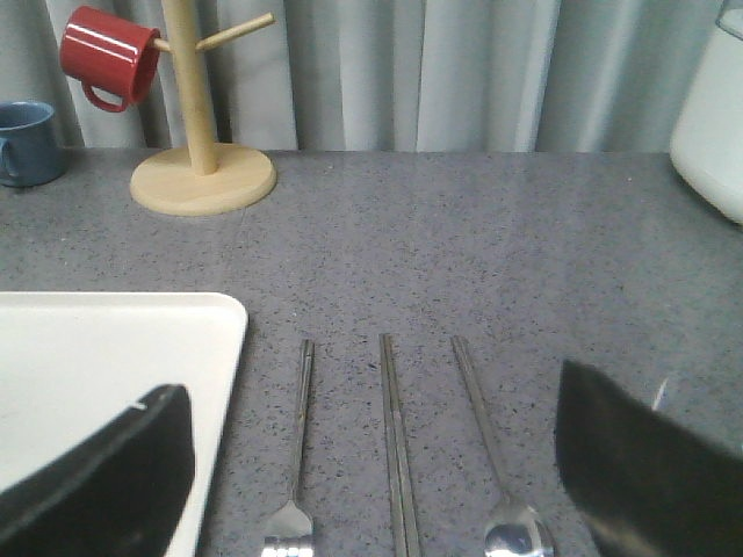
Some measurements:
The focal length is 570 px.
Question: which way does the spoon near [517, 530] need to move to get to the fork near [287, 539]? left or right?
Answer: Left

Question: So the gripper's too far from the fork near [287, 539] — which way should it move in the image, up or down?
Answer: Down

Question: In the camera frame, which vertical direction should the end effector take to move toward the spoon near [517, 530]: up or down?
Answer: Down

